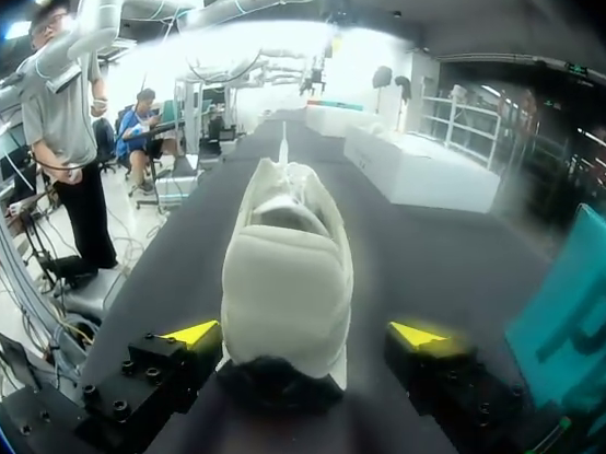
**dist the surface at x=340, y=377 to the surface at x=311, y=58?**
approx 6 ft

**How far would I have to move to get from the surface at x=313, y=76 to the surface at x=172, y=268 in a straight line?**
It comes to 6 ft.

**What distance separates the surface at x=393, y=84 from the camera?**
That's 12 ft.

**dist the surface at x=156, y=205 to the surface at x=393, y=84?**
About 15 ft.

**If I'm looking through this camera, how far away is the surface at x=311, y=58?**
About 4 ft.

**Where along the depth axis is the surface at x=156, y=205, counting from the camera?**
It's roughly 6 ft from the lens.

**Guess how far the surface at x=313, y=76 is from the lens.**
Estimated at 5 ft.

